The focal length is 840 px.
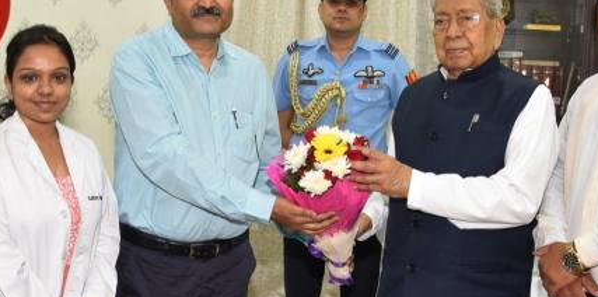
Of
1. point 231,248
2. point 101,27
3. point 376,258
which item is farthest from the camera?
point 101,27

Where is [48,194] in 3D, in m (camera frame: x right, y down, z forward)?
(-0.65, 0.12, 2.13)

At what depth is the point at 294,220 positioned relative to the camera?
2281 millimetres

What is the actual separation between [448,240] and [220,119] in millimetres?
767

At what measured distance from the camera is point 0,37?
17.3 ft

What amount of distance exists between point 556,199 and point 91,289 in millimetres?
1302

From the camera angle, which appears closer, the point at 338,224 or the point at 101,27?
the point at 338,224

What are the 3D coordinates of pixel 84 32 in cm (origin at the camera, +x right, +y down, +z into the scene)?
(-136, -74, 524)

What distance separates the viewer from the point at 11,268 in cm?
204

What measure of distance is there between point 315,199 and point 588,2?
288cm

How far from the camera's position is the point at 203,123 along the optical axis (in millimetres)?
2441

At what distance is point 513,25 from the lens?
4.69 metres

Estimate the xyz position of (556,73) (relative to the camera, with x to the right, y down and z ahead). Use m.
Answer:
(1.36, -0.40, 4.64)

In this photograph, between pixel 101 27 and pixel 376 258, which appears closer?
pixel 376 258

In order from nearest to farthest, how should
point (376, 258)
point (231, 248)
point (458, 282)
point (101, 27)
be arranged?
point (458, 282), point (231, 248), point (376, 258), point (101, 27)

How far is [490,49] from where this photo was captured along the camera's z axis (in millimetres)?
2154

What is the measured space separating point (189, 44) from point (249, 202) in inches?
21.1

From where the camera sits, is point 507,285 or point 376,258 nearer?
point 507,285

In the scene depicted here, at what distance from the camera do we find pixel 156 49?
96.3 inches

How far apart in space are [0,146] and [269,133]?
0.89m

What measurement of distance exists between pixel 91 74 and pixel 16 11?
65 cm

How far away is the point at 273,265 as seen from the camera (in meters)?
5.14

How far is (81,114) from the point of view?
527cm
